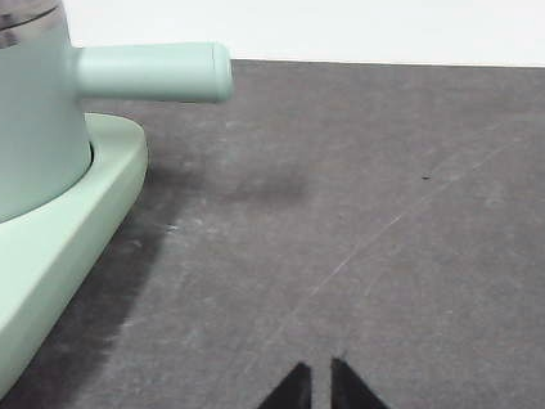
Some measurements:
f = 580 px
Pick the farther one: pixel (483, 1) or pixel (199, 115). Answer: Pixel (483, 1).
Who's farther from the camera here, pixel (276, 108) or pixel (373, 162)? Answer: Pixel (276, 108).
Straight-line distance, pixel (483, 1) to pixel (276, 108)? Give it in inches. Answer: Around 11.0 inches.
Using depth, how far is pixel (413, 328) from pixel (194, 136)? Give it in inches. Answer: Around 11.4 inches.
Find the depth of pixel (194, 136). Give it in inches. Answer: Around 20.5 inches.
5 inches — is pixel (413, 328) closer than that to the camera? Answer: No.
Based on this photo, what's the distance between pixel (423, 327) and pixel (373, 162)? Give it in inches. Answer: Around 7.8 inches.
